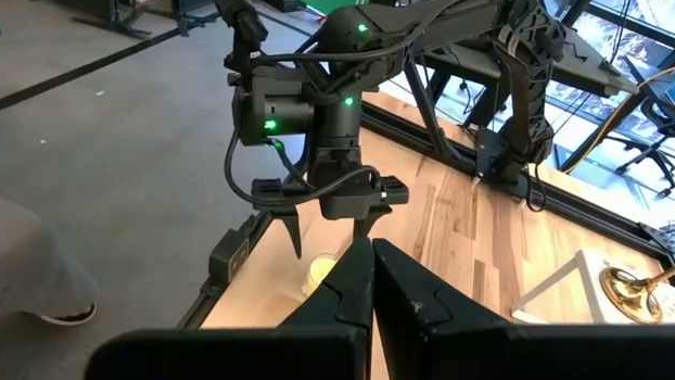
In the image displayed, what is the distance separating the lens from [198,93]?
2.084m

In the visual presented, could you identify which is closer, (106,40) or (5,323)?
(5,323)

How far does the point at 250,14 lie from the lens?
68.3 cm

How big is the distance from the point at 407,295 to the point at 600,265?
45.7 centimetres

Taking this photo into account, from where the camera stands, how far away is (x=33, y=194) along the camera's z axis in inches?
53.48

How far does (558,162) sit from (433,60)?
2231mm

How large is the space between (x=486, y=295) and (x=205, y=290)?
15.84 inches

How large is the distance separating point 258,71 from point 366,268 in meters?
0.287

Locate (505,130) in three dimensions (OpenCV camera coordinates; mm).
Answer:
(326, -115, 676)

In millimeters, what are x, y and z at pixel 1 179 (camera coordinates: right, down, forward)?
(-1298, -39, 1367)

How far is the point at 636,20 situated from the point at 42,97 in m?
4.387

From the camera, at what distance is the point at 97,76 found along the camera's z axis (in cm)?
196.4

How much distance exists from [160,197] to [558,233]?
1449 millimetres

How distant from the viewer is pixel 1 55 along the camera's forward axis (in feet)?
6.101

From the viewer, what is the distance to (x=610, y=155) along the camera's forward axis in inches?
121.83

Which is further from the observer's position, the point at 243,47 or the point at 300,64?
the point at 243,47

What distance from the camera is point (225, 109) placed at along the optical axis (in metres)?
2.050

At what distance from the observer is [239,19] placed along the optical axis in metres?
0.678

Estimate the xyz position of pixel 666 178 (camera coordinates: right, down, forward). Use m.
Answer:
(2.865, -0.098, 2.984)

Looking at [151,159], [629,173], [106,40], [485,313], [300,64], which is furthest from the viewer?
[629,173]

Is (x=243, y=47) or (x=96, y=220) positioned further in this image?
(x=96, y=220)

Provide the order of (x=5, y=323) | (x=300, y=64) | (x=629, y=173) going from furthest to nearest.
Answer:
(x=629, y=173) → (x=5, y=323) → (x=300, y=64)

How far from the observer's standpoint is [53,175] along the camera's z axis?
1444mm
